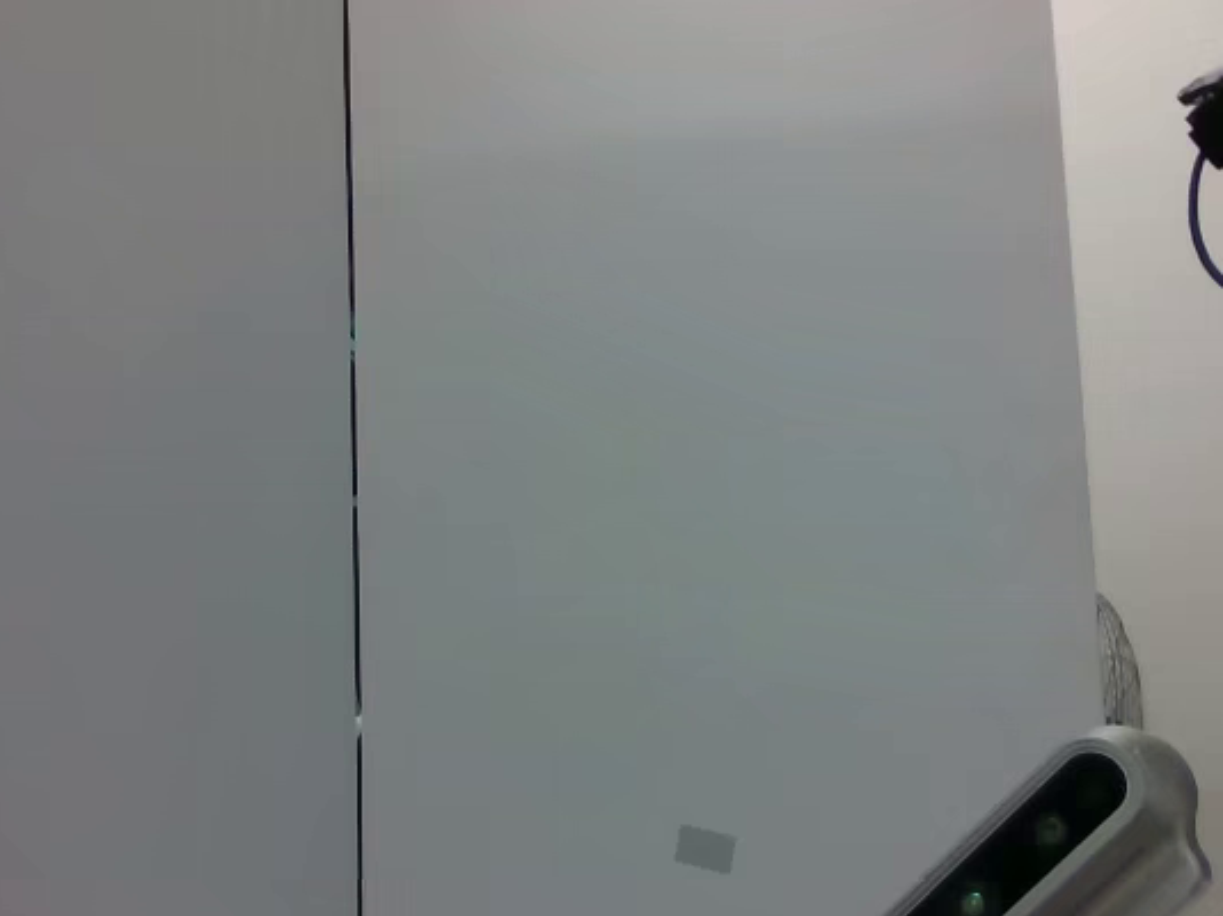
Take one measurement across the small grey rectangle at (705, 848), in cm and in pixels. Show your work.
Physical span ≈ 3.2 cm
Opposite edges: (676, 842), (734, 855)
Apparent span = √((734 - 676)² + (855 - 842)²) = 59 px
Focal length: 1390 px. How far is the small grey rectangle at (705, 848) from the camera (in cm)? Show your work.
Distance = focal length · physical span / apparent span = 1390 · 3.2 / 59 = 75.4 cm
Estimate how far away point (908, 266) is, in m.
0.765
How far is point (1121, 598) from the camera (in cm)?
227.2
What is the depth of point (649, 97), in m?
0.821
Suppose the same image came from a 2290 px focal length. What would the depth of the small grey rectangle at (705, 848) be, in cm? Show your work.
Distance = focal length · physical span / apparent span = 2290 · 3.2 / 59 = 124.2 cm
